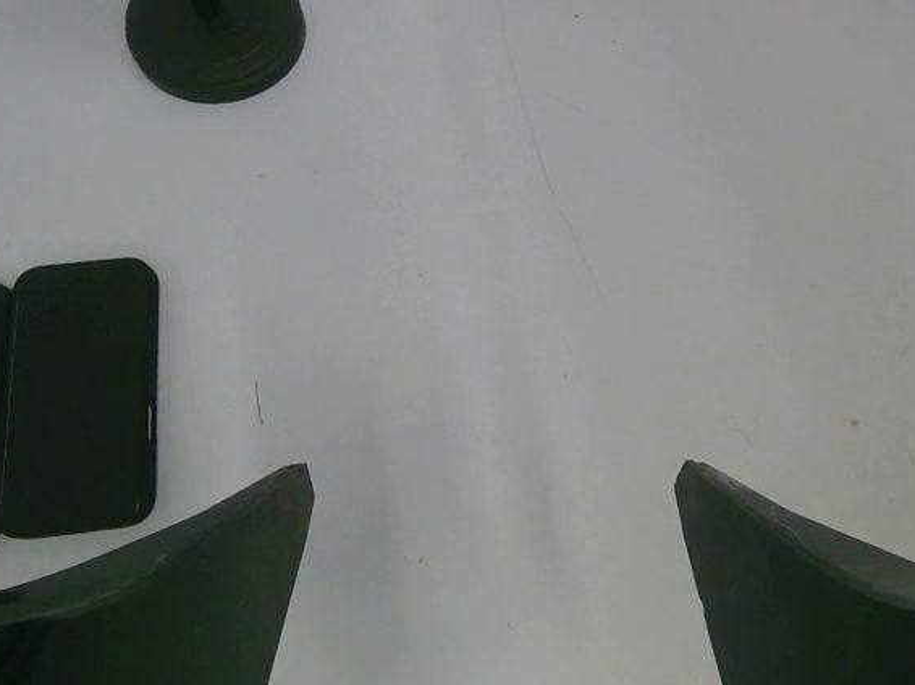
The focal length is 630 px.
To reach the phone near (x=80, y=440), the hand has to go left.
Looking down the gripper's axis, the fingertips are behind the phone near (x=80, y=440) by 110 mm.
